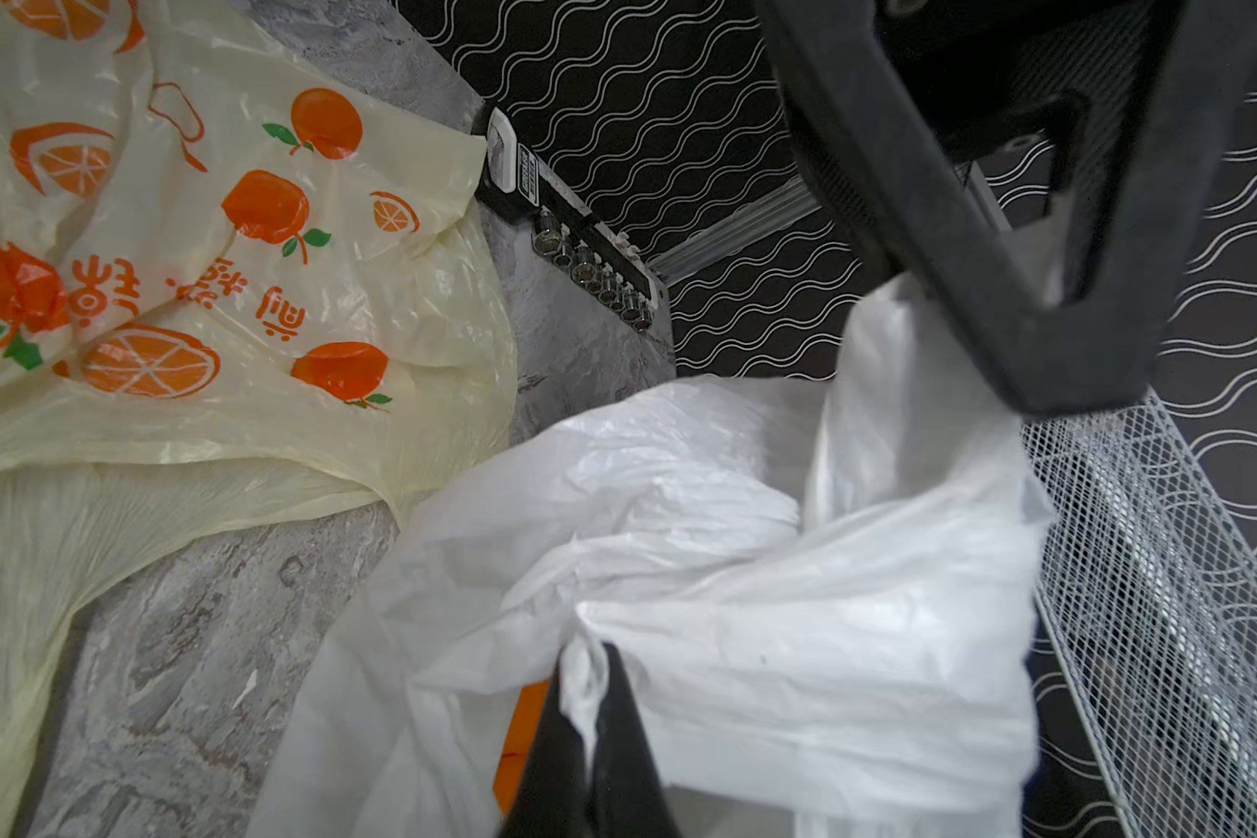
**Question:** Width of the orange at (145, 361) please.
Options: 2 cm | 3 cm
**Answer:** 3 cm

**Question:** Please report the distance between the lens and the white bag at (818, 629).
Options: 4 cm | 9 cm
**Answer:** 9 cm

